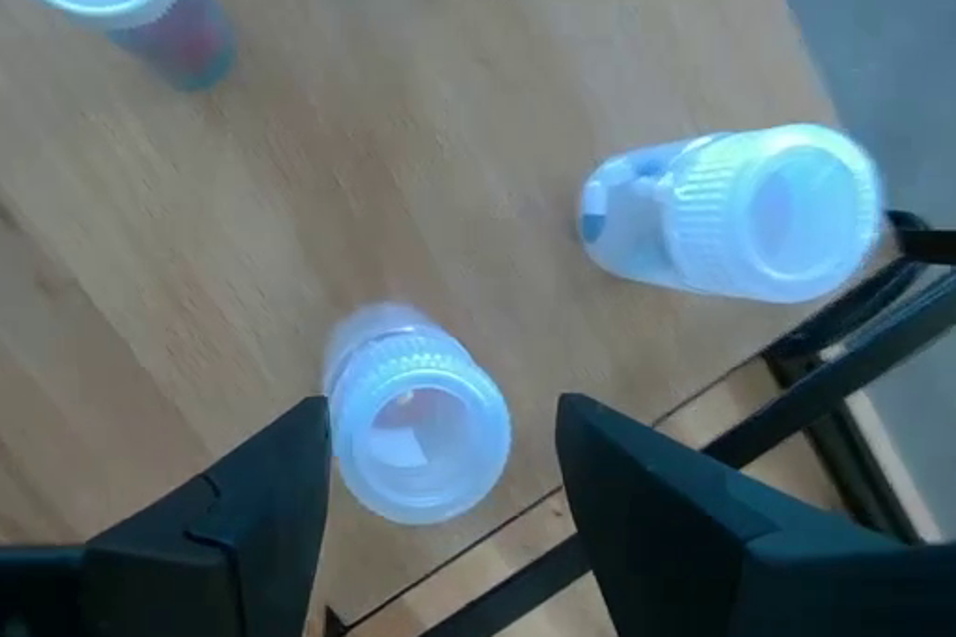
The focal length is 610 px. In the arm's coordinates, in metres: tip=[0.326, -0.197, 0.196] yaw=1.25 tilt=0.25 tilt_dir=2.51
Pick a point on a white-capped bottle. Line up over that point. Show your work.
White-capped bottle: pixel (725, 213)
Spot straight below the gripper: (450, 411)
Offset right in the image ≈ 0.050 m
Offset up in the image ≈ 0.038 m
Image right, in the arm's axes = (cos(yaw), sin(yaw)) = (cos(1.25), sin(1.25)) = (0.315, 0.949)
Image up, in the arm's axes = (-sin(yaw), cos(yaw)) = (-0.949, 0.315)
Move = offset right × image right + offset up × image up = 0.050 × (0.315, 0.949) + 0.038 × (-0.949, 0.315) = (-0.020, 0.059) m
Target = tip + move = (0.326, -0.197) + (-0.020, 0.059) = (0.306, -0.138) m
Length of the move = √((-0.020)² + 0.059²) = 0.062 m
Lined up already (within 0.02 m)? 0.062 ≥ 0.02, so no
